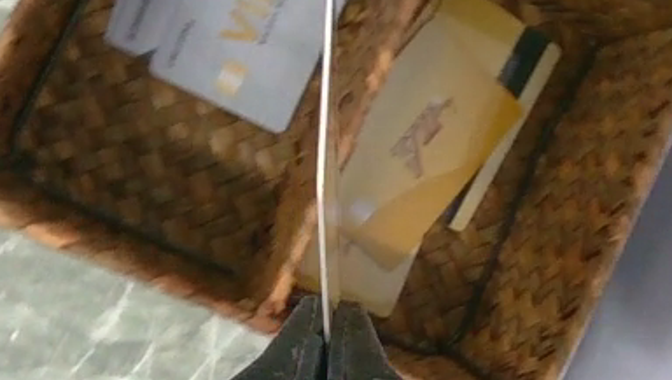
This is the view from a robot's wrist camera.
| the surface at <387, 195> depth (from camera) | 11.8 in. |
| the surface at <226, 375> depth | 11.7 in. |
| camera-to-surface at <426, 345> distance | 12.1 in. |
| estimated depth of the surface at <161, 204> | 11.2 in. |
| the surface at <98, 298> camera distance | 11.2 in. |
